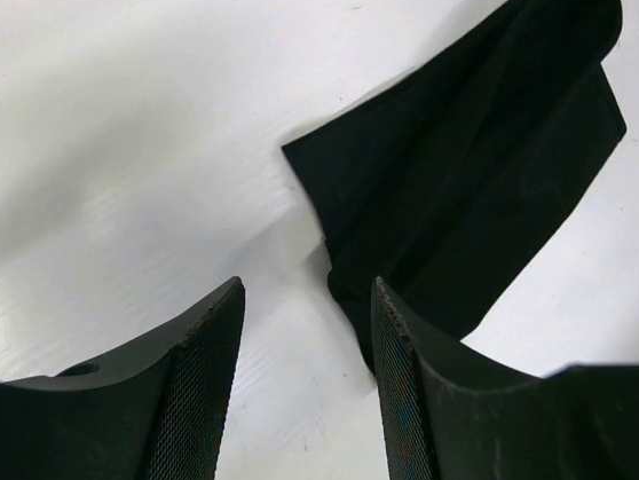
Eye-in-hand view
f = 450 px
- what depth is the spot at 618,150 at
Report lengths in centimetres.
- Close to 43.8 centimetres.
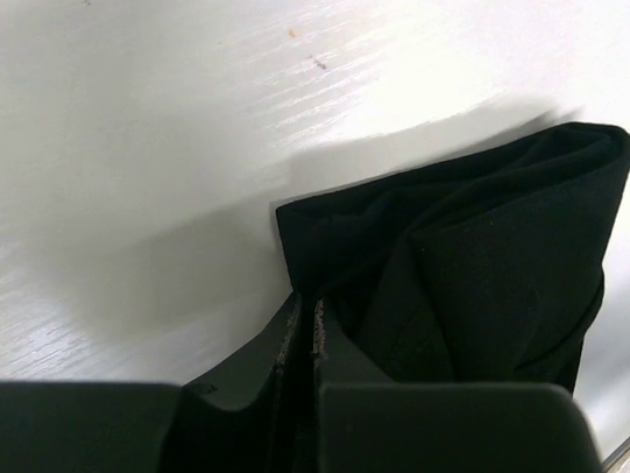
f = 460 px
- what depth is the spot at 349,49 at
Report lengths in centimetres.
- Close to 13.7 centimetres.
